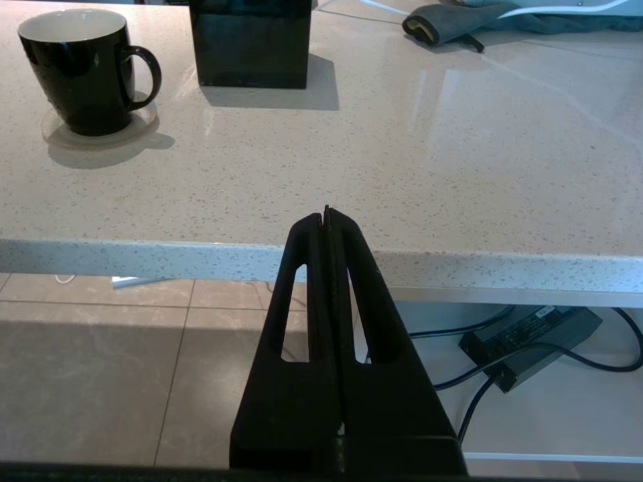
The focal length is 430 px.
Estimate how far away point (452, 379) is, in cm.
64.4
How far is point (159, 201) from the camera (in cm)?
34.3
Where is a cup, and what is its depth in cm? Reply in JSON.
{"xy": [80, 51], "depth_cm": 35.8}
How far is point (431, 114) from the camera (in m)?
0.445
